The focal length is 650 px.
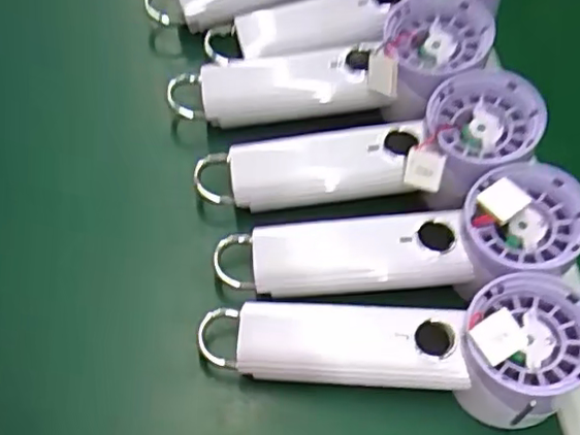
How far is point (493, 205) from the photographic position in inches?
13.43

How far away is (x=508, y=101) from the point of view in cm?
38.3

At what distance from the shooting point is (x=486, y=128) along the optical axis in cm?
37.9

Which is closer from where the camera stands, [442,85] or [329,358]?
[329,358]

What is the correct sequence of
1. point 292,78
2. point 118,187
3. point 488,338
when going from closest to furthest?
point 488,338 → point 292,78 → point 118,187

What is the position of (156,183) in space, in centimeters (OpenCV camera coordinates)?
(-20.0, -4.5, 98.6)

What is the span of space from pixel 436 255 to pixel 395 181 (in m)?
0.057

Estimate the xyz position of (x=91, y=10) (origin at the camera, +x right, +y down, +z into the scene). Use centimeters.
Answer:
(-33.9, -34.3, 116.1)

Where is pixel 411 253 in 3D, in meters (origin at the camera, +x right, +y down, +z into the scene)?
(0.066, 0.021, 0.353)

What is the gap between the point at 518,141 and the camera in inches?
14.57

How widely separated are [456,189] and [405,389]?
11.4 cm

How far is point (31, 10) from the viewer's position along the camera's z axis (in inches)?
53.19

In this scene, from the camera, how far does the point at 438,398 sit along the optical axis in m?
0.331

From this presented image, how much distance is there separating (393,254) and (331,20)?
0.172 meters

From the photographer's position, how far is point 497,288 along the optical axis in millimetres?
322

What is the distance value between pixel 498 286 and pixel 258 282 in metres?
0.126

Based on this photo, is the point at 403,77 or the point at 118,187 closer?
the point at 403,77

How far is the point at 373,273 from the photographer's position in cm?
35.6

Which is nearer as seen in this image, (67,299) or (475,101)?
(475,101)

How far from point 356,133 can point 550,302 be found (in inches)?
5.69

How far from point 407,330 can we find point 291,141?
0.136 m

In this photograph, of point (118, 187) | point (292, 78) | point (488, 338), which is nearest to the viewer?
point (488, 338)

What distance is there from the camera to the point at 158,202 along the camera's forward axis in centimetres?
101.1
